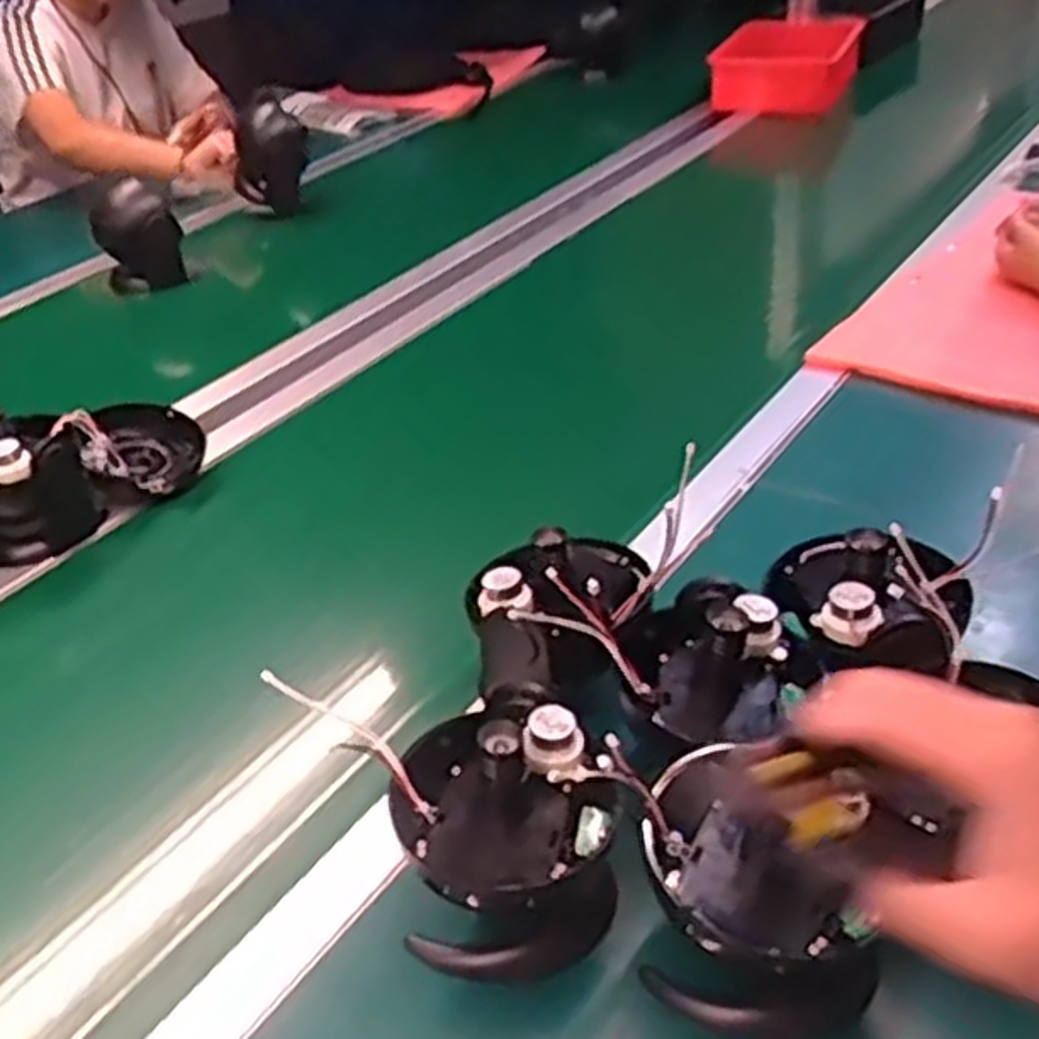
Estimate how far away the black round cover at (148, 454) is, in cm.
106.0
